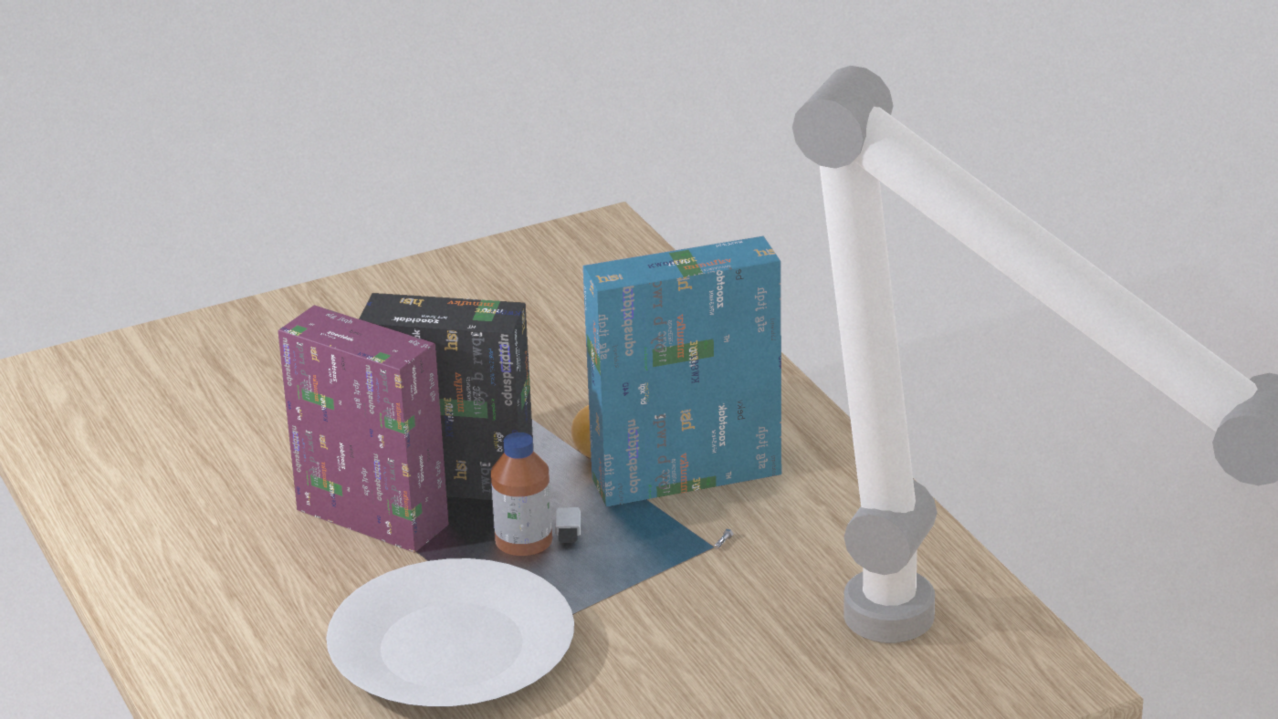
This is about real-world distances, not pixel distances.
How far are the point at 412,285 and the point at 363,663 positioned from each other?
30.39 inches

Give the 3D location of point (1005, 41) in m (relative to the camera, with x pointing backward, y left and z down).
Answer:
(-5.615, -0.699, -0.607)

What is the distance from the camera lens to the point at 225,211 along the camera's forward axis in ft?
16.783

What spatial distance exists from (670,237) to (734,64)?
68.4cm

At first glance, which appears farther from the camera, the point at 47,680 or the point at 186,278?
the point at 186,278

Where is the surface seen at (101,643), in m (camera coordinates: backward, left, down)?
(-2.957, 0.539, 0.285)

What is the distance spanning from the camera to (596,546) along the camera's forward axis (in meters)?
3.075

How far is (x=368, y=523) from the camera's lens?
309.2 cm

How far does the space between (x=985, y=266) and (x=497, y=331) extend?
1972 millimetres

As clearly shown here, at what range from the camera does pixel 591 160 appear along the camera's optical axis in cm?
524.2

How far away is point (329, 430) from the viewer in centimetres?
305.7

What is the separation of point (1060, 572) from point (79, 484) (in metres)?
1.520

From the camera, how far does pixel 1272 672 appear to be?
12.856 feet

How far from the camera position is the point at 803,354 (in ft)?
15.256

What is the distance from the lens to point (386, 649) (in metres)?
2.925

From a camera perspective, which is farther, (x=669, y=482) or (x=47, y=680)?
(x=47, y=680)

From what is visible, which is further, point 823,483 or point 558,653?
point 823,483
